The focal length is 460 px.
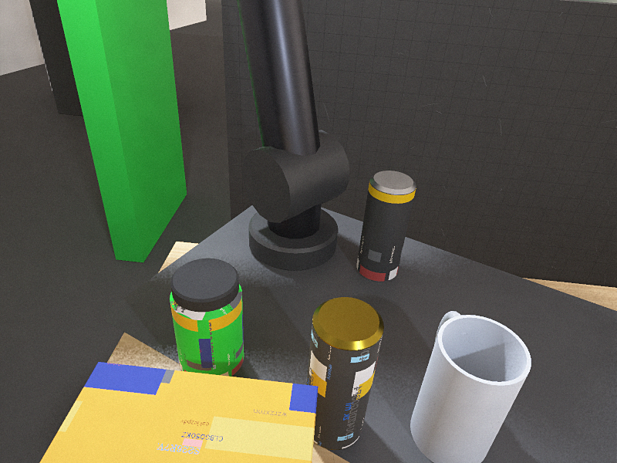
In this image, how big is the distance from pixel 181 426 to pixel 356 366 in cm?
12.4

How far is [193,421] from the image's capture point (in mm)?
300

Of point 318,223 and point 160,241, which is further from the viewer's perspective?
point 160,241

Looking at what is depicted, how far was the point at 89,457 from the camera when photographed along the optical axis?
277mm

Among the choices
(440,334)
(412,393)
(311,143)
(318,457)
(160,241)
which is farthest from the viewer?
(160,241)

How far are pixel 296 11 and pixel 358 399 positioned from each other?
1.262 ft

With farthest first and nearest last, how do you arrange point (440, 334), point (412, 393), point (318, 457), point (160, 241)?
point (160, 241)
point (412, 393)
point (318, 457)
point (440, 334)

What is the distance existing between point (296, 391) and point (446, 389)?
11.4cm

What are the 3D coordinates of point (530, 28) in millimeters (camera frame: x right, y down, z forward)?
(358, -327, 739)

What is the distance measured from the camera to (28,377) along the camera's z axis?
122.4 centimetres

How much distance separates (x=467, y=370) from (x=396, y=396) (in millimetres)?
75

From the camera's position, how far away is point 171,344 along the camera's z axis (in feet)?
1.56

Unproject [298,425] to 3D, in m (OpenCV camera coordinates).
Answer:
(-0.007, 0.128, 0.302)

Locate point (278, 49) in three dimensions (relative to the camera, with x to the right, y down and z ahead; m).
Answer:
(-0.031, -0.192, 0.483)

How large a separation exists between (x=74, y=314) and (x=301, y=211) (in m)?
1.16

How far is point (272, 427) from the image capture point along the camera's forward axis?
300 mm

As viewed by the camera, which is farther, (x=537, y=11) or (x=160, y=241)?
(x=160, y=241)

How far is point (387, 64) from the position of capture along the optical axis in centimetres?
79.1

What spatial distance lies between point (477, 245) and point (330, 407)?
0.72m

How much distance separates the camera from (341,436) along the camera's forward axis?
37.7 cm

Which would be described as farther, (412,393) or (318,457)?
(412,393)

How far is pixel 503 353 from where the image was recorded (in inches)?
14.71

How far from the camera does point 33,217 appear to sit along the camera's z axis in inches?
72.10
